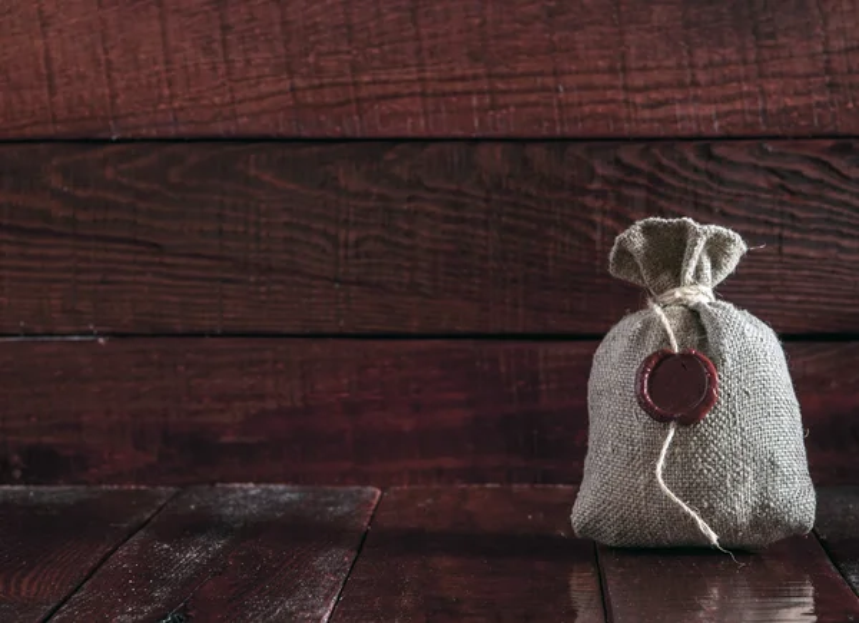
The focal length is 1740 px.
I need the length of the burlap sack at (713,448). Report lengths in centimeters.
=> About 11.3 cm.
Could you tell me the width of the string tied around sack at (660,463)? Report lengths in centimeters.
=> 0.2 cm
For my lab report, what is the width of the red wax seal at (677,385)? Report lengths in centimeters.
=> I'd say 3.2 cm.
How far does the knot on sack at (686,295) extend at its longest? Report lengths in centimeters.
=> Estimated 2.1 cm.
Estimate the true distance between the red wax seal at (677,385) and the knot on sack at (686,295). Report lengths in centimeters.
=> approx 8.3 cm
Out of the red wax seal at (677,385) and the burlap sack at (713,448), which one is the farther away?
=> My answer is the red wax seal.
